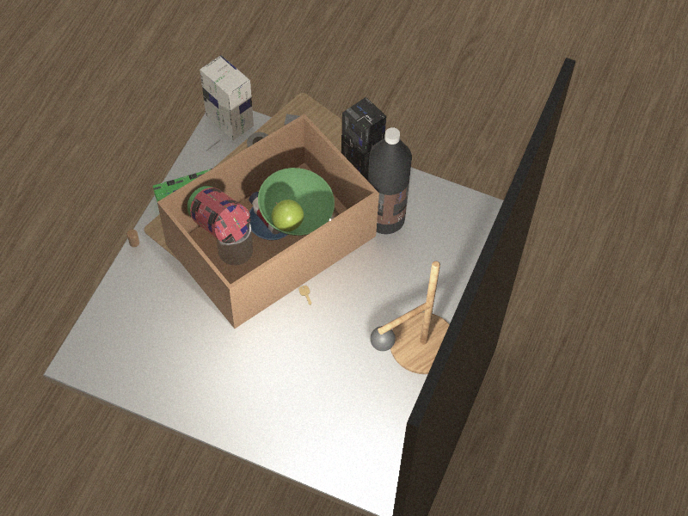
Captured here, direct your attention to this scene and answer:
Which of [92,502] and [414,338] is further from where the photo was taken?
[92,502]

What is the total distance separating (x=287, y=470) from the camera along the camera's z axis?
2.389 metres

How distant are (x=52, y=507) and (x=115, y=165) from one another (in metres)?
1.065

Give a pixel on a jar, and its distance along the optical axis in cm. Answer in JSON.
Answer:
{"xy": [218, 214], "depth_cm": 245.3}

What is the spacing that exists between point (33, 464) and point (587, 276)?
160.9cm

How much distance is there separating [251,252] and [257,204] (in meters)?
0.106

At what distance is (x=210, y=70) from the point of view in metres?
2.689

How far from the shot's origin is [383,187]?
2.522 meters

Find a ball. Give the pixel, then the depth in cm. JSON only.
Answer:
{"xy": [382, 340], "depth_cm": 232.3}

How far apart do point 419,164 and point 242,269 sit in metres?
1.163

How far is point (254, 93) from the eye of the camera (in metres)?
3.775

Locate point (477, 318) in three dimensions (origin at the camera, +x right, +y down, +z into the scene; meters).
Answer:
(0.250, 0.114, 2.267)

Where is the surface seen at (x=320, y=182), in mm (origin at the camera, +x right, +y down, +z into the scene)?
(-51, -162, 2609)

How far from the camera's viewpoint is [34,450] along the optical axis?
3.158 meters

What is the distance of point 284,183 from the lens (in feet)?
8.583

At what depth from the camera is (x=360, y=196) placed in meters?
2.595

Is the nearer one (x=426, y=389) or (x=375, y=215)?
(x=426, y=389)

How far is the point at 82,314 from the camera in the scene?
8.399 feet

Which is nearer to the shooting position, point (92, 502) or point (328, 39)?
point (92, 502)
